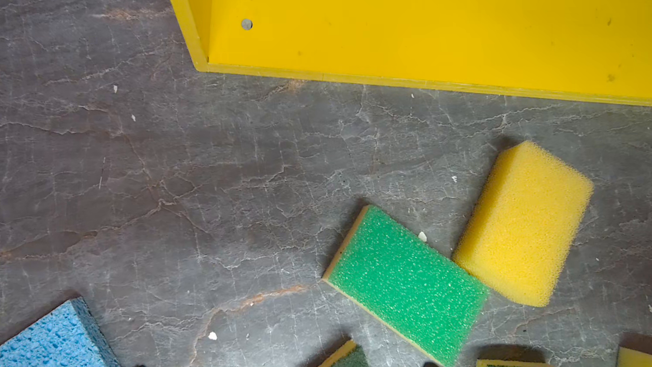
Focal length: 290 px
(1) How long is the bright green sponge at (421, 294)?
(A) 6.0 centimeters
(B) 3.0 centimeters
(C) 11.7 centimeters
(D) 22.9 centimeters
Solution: C
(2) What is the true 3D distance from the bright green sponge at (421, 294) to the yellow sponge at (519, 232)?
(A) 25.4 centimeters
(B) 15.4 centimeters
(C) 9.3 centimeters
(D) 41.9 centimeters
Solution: C
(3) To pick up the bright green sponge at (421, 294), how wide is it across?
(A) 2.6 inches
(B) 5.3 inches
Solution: A
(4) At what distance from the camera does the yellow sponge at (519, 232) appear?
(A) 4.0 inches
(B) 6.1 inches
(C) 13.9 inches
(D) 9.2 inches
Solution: D
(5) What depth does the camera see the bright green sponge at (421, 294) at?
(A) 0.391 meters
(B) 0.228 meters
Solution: B
